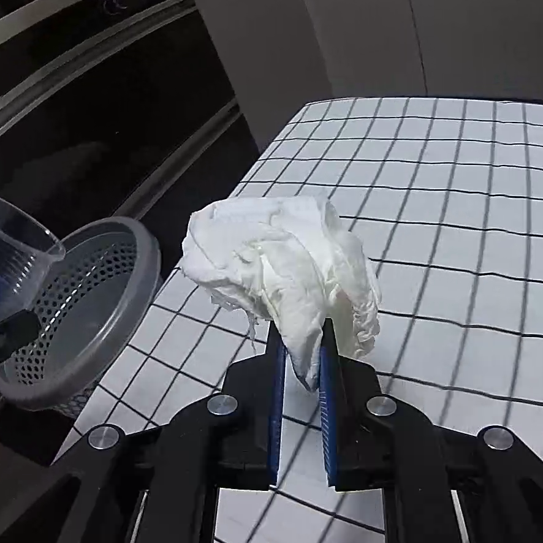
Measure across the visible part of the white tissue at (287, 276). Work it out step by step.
Physical size ≈ 5.2 cm
Endpoints: (250, 314), (340, 223)
Size in the image = sqrt((340 - 250)^2 + (314 - 223)^2) = 128 px
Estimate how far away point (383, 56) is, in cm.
111.8
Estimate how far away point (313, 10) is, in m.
1.091
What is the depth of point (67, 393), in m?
0.279
